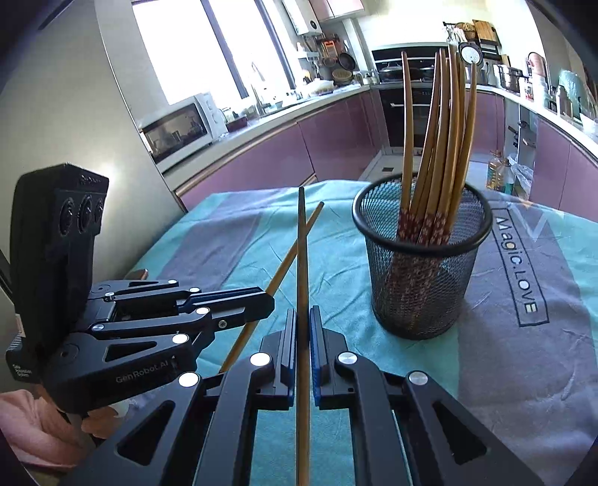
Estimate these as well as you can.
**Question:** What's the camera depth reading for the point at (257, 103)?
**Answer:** around 1.351 m

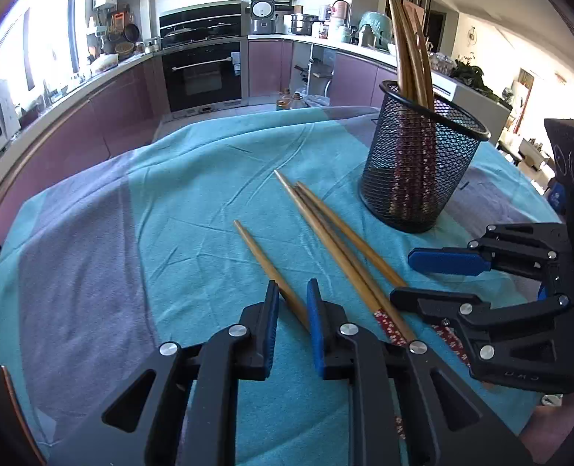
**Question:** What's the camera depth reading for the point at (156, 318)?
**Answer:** around 0.112 m

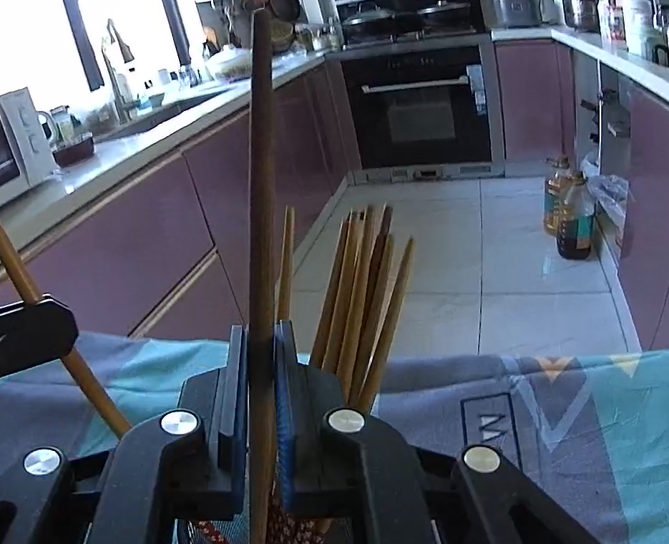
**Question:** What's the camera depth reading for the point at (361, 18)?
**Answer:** around 2.240 m

